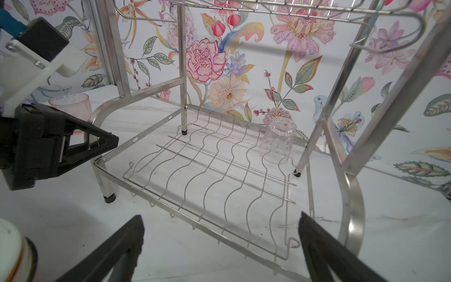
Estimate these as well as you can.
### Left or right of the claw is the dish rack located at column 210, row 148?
Left.

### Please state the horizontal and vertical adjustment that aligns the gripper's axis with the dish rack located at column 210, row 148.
Left by 20 millimeters, then down by 132 millimeters.

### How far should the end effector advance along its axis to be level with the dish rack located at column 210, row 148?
294 millimeters.

